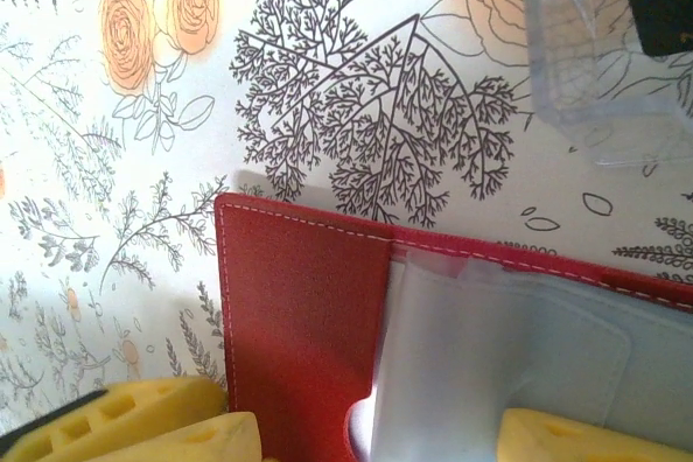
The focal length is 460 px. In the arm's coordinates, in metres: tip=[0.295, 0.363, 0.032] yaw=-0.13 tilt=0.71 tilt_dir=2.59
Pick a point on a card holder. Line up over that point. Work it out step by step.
Card holder: pixel (307, 274)
Spot straight below the gripper: (412, 409)
Gap right in the image ≈ -0.031 m
Gap up in the image ≈ 0.027 m
Image right, in the arm's axes = (cos(yaw), sin(yaw)) = (cos(-0.13), sin(-0.13)) = (0.992, -0.130)
Image up, in the arm's axes = (-sin(yaw), cos(yaw)) = (0.130, 0.992)
Move = gap right · image right + gap up · image up = -0.031 · (0.992, -0.130) + 0.027 · (0.130, 0.992) = (-0.027, 0.031) m
Target = tip + move = (0.295, 0.363) + (-0.027, 0.031) = (0.268, 0.394) m
Length of the move = √((-0.027)² + 0.031²) = 0.041 m
Lined up already (within 0.02 m)? 0.041 ≥ 0.02, so no
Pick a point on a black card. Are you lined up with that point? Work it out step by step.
Black card: pixel (683, 13)
Spot straight below the gripper: (412, 409)
Gap right in the image ≈ 0.046 m
Gap up in the image ≈ 0.071 m
Image right, in the arm's axes = (cos(yaw), sin(yaw)) = (cos(-0.13), sin(-0.13)) = (0.992, -0.130)
Image up, in the arm's axes = (-sin(yaw), cos(yaw)) = (0.130, 0.992)
Move = gap right · image right + gap up · image up = 0.046 · (0.992, -0.130) + 0.071 · (0.130, 0.992) = (0.055, 0.064) m
Target = tip + move = (0.295, 0.363) + (0.055, 0.064) = (0.350, 0.427) m
Length of the move = √(0.055² + 0.064²) = 0.084 m
Lined up (within 0.02 m)? 0.084 ≥ 0.02, so no
